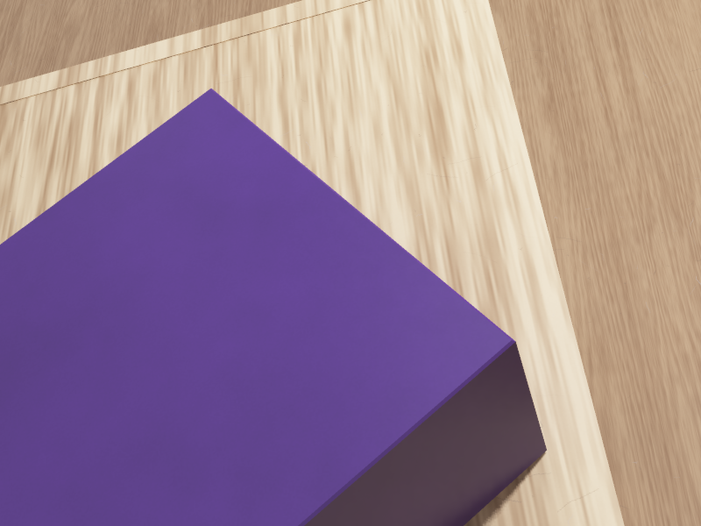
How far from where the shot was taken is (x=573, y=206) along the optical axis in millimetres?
824

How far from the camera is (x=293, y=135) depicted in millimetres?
476

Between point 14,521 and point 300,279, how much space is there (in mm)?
113

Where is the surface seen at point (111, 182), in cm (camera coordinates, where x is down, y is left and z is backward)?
(-3.0, 8.9, -38.3)

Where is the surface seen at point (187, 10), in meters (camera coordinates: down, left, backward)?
(-0.277, 0.179, -1.130)

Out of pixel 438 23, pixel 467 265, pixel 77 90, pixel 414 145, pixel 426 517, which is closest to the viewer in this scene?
pixel 426 517

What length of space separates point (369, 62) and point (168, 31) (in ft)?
2.221

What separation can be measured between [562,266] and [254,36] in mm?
359

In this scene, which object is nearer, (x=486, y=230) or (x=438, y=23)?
(x=486, y=230)

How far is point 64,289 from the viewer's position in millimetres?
357

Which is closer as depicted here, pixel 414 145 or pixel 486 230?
pixel 486 230

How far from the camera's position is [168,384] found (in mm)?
319

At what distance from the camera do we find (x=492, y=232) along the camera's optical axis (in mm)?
410

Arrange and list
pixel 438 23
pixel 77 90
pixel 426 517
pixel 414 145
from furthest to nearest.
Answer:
pixel 77 90
pixel 438 23
pixel 414 145
pixel 426 517

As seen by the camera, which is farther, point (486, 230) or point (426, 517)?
point (486, 230)

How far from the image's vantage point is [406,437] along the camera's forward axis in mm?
286

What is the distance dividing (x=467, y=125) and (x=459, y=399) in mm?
186

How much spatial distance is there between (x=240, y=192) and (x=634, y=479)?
16.65 inches

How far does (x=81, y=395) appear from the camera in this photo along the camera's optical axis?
12.85 inches

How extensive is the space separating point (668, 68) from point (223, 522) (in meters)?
0.713

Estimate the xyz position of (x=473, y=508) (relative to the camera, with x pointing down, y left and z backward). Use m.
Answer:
(0.080, -0.040, -0.338)

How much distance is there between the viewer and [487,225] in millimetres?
413

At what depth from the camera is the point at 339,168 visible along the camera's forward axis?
0.455 meters
